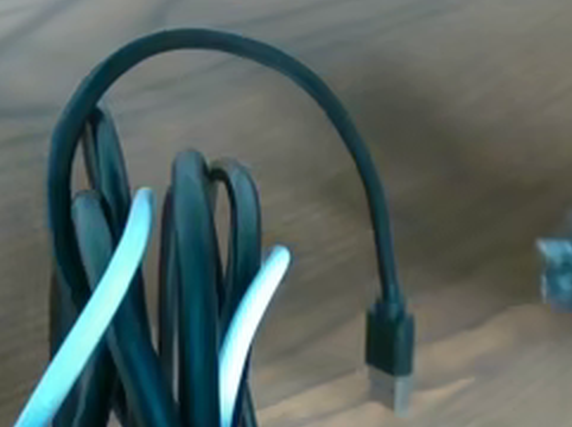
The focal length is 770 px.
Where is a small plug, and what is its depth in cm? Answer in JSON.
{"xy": [390, 323], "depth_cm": 35.9}
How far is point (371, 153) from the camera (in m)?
0.413
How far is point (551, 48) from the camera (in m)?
0.461
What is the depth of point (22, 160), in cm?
38.9
